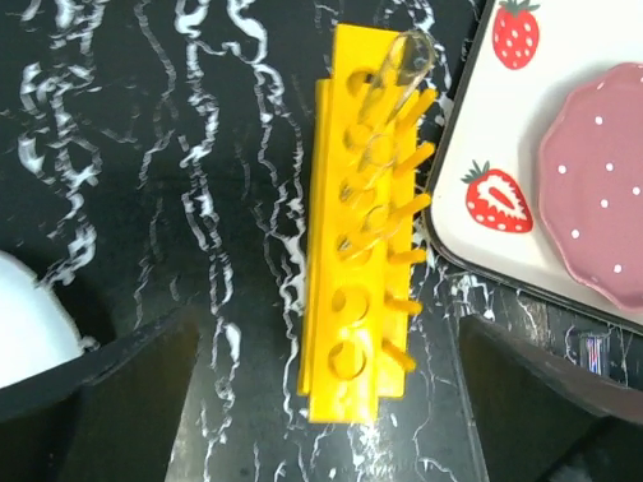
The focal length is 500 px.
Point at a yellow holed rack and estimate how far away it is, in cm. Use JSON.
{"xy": [355, 362], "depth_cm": 28.0}
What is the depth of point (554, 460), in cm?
8.8
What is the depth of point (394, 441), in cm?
37.2
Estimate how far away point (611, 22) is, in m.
0.41
